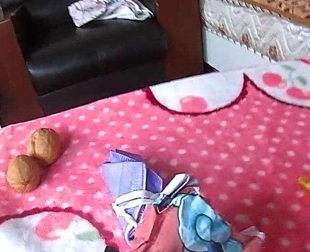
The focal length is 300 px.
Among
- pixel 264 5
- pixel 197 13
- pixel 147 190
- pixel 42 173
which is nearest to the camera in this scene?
pixel 147 190

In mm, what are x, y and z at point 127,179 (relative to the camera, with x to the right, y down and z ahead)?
(-20, 37, 206)

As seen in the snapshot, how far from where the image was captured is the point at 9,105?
1.071 m

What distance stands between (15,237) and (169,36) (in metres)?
1.089

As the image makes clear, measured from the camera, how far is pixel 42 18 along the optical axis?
1322 mm

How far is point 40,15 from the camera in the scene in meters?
1.320

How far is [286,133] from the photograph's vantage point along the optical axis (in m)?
0.268

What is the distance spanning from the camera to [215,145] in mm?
264

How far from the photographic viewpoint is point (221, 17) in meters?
1.078

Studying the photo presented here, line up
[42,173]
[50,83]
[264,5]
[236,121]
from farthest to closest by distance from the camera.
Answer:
[50,83]
[264,5]
[236,121]
[42,173]

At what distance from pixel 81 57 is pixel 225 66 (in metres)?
0.577

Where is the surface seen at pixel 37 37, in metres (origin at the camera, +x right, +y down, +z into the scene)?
(-0.533, -0.421, 1.240)

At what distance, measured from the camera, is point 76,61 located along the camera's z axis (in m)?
1.078

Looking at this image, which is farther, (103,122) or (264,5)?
(264,5)

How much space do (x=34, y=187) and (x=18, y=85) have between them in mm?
930

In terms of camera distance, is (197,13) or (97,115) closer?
(97,115)

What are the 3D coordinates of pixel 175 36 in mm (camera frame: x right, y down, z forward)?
(81, -375, 1186)

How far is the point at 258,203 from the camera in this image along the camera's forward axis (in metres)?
0.204

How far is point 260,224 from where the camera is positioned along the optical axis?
0.189 meters

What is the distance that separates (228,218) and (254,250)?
56 mm

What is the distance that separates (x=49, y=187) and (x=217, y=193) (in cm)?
14.6

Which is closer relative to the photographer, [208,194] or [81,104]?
[208,194]

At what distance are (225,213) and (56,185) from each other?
0.148 meters
